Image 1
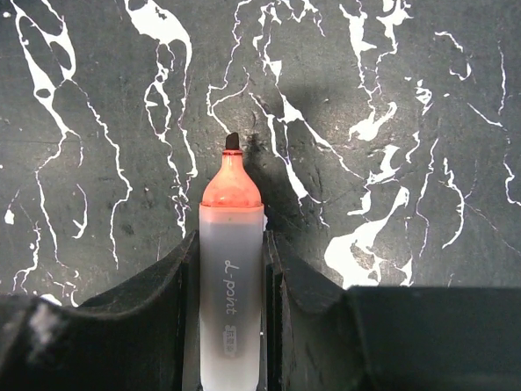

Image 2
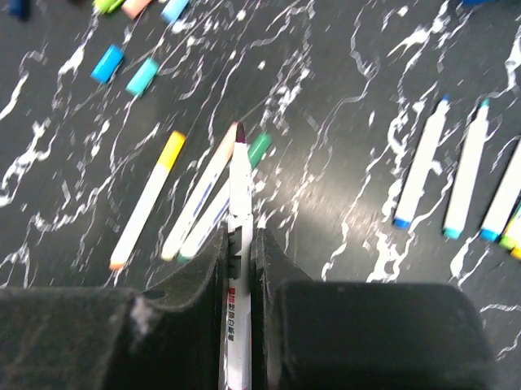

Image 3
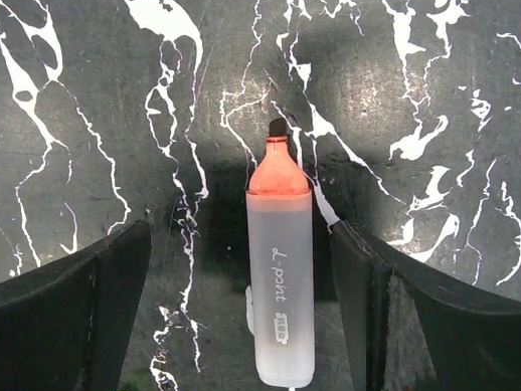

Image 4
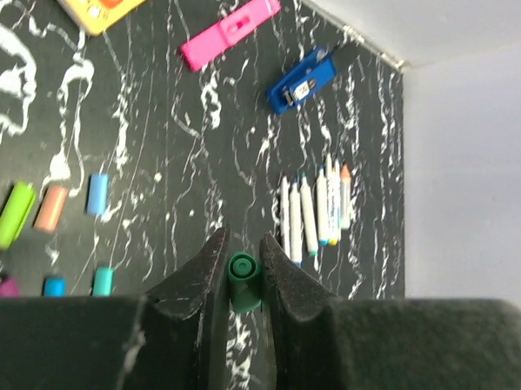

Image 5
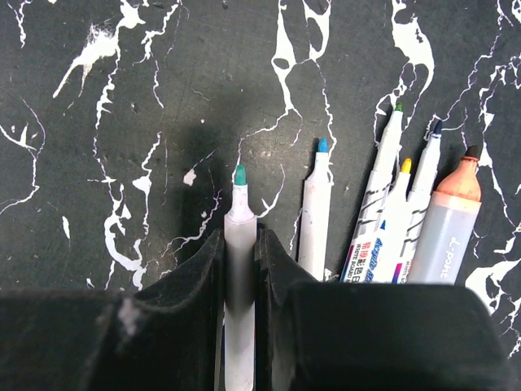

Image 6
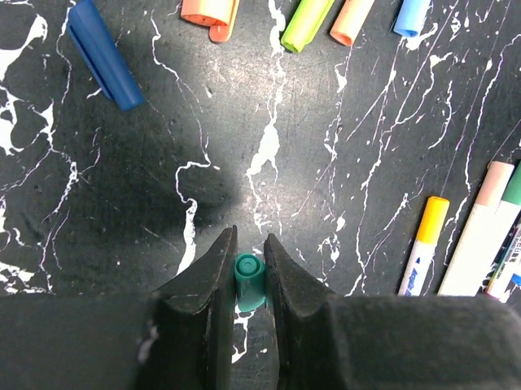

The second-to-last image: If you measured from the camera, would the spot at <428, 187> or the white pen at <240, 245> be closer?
I'd say the white pen at <240, 245>.
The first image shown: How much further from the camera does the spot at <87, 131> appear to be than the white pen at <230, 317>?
Something like 1.3 inches.
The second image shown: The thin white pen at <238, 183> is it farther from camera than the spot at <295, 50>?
no
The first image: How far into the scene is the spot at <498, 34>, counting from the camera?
The camera is 5.6 inches from the spot at <498, 34>.
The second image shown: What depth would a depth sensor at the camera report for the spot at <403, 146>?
Estimated at 10.2 inches.
